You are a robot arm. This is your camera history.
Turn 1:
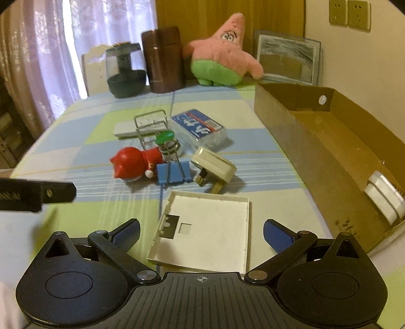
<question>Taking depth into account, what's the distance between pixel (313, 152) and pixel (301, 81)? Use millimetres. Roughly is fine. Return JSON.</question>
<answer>{"answer_mm": 433}</answer>
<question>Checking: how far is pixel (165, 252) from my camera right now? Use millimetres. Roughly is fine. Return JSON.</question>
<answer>{"answer_mm": 166}</answer>
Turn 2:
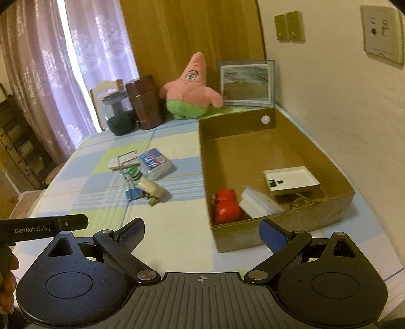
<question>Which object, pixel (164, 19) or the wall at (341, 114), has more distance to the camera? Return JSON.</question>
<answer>{"answer": "pixel (164, 19)"}</answer>
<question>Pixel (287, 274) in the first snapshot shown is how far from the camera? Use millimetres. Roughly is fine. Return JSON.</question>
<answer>{"answer_mm": 54}</answer>
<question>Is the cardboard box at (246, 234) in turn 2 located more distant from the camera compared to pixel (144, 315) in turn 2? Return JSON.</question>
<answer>{"answer": true}</answer>
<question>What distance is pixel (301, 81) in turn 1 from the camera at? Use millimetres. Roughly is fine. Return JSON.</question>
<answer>{"answer_mm": 473}</answer>
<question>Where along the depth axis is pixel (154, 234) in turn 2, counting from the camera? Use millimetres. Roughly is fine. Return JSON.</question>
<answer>{"answer_mm": 304}</answer>
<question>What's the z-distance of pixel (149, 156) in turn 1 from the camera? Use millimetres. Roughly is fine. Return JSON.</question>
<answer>{"answer_mm": 232}</answer>
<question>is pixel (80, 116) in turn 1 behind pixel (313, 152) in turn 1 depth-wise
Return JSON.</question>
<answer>{"answer": true}</answer>
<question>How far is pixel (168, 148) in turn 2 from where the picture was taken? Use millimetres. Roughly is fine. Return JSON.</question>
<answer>{"answer_mm": 529}</answer>
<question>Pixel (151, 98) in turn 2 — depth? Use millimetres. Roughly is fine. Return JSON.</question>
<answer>{"answer_mm": 621}</answer>
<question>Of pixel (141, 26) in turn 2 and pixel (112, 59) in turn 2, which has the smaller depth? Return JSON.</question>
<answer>{"answer": "pixel (141, 26) in turn 2"}</answer>
